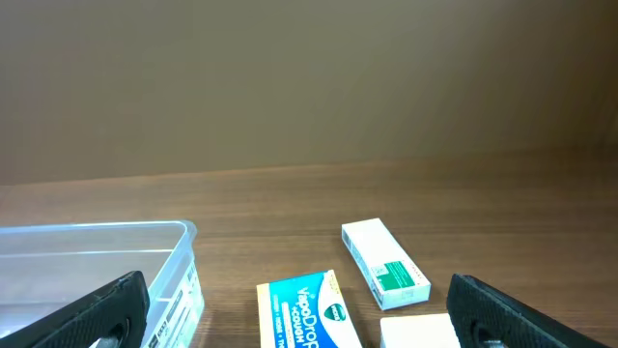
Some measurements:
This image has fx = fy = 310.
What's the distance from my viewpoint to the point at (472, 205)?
0.460 m
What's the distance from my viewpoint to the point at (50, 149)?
0.642 m
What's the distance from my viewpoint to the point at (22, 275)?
0.342 m
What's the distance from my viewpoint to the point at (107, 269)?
0.327 m
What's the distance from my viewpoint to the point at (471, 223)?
0.421 m
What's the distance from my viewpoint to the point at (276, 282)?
0.315 m
